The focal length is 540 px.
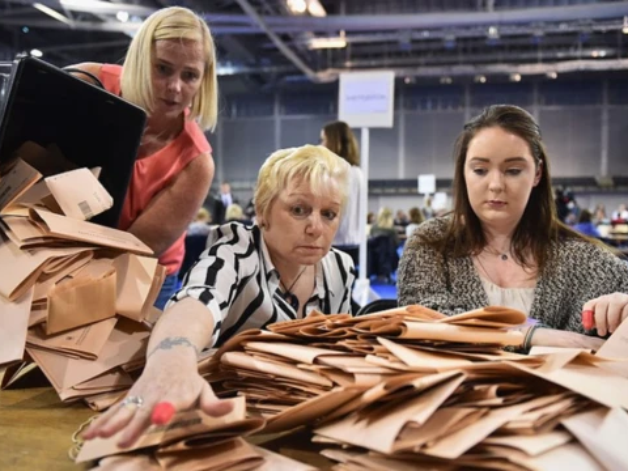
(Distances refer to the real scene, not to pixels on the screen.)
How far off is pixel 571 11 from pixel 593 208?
748cm

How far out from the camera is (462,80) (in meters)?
16.0

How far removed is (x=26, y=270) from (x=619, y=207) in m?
16.9

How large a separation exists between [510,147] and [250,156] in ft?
54.7

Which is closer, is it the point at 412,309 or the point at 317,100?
the point at 412,309

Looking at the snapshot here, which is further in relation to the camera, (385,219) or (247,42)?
(247,42)

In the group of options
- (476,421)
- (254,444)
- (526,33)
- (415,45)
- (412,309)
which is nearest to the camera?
(476,421)

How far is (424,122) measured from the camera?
1652 centimetres

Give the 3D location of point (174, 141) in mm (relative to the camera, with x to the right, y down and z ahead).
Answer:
(-380, -256, 1507)

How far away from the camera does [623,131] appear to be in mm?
15193

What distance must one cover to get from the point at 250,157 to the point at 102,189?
16878mm

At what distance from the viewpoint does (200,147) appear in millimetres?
1509

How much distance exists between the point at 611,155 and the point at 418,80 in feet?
19.7

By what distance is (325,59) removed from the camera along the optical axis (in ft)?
50.3

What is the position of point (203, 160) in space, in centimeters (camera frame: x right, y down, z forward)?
(-30, -20, 149)

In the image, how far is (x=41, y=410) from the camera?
0.91 meters

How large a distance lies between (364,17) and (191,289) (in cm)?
1038

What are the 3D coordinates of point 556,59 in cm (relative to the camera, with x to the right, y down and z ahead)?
(629, -456, 1383)

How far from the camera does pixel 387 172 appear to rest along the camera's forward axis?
16.9 meters

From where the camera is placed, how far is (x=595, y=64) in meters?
13.0

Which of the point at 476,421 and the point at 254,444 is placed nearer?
the point at 476,421

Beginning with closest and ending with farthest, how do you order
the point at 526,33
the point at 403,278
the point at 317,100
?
the point at 403,278 → the point at 526,33 → the point at 317,100

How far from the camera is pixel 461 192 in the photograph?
1579 mm
